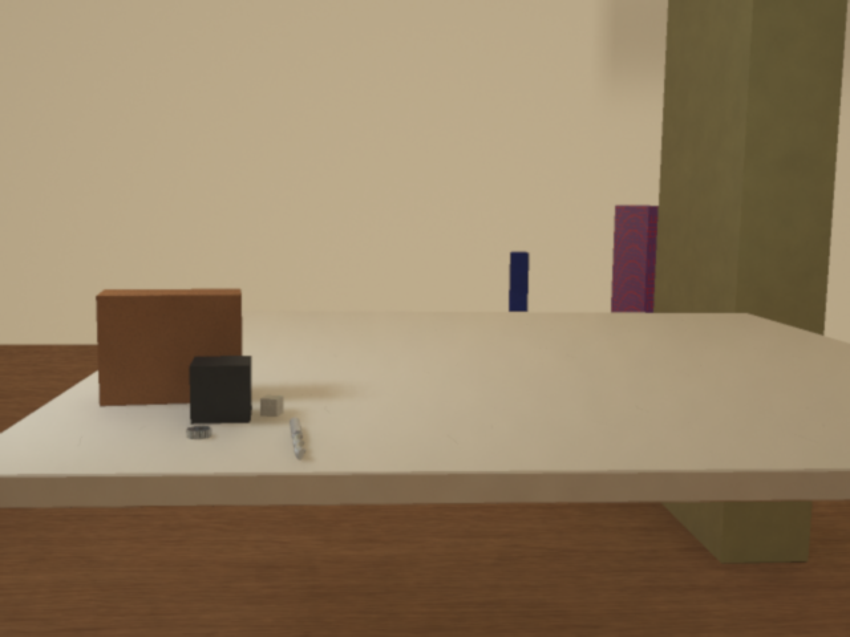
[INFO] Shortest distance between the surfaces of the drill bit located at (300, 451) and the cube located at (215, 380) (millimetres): 47 millimetres
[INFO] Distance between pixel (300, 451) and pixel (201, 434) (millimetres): 125 millimetres
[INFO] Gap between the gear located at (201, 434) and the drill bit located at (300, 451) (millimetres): 77 millimetres
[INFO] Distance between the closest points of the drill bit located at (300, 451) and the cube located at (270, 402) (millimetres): 50 millimetres
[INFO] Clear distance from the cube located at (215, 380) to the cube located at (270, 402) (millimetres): 10 millimetres
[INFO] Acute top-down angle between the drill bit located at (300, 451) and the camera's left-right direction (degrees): 79°
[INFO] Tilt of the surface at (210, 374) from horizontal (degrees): 90°
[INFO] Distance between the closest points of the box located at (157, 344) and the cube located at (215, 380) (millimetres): 37 millimetres
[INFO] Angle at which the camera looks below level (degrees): 7°
